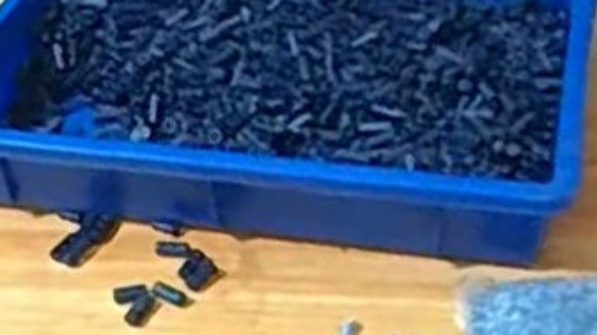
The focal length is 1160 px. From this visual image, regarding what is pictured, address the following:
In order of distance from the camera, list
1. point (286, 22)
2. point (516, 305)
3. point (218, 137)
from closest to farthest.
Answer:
point (516, 305) < point (218, 137) < point (286, 22)

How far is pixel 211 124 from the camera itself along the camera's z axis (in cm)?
63.9

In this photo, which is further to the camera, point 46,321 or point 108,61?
point 108,61

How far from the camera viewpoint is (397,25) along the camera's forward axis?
2.259ft

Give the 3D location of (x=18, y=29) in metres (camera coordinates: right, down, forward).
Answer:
(-0.179, -0.088, 0.734)

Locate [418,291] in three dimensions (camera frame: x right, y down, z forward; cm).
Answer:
(6.1, 6.3, 58.5)

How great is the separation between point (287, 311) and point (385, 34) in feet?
0.62

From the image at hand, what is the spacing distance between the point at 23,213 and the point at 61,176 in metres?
0.04

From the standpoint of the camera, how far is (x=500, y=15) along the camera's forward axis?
71.2 centimetres

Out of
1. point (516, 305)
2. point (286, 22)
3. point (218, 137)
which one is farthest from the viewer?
point (286, 22)

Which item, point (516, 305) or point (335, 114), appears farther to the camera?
point (335, 114)

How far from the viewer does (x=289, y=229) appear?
0.63 metres

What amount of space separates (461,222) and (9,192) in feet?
0.82

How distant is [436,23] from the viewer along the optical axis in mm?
690

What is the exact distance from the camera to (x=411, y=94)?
0.64 metres

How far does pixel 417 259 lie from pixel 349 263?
35 mm

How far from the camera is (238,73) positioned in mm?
681

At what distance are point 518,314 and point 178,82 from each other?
10.30 inches

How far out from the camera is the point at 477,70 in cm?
65.3

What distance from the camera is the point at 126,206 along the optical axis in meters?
0.65

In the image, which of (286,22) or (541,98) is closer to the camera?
(541,98)

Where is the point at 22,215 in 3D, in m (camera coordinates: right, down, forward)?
(-0.158, 0.027, 0.654)
